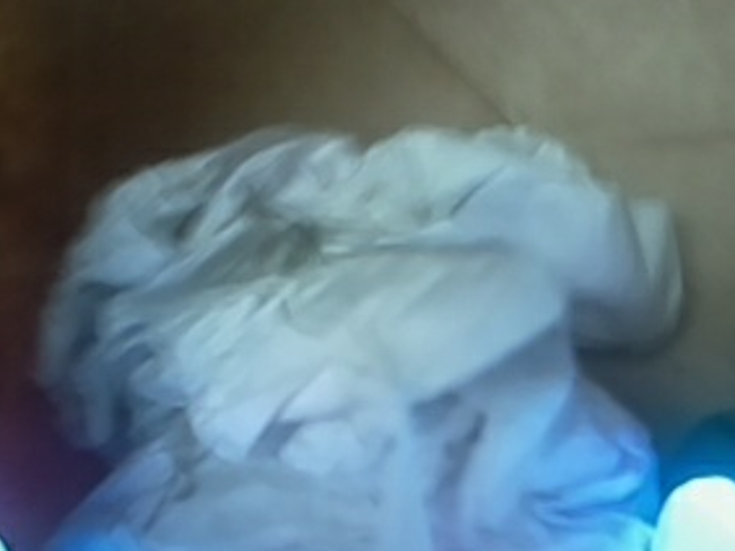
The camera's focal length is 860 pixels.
Query: What distance is point [63, 71] from the camera at? Use inches.
Result: 3.9
Query: What distance is point [185, 102] from the camera at? Use inches.
Result: 3.8
Query: What distance is point [331, 3] from the camera at? Use inches.
Result: 3.5
Query: What distance is point [499, 11] from the camera at? Use inches.
Result: 3.3
Query: What distance is point [58, 131] from the camera at? Use inches.
Result: 4.0
Query: What distance is point [437, 53] from the camera at? Use inches.
Result: 3.4
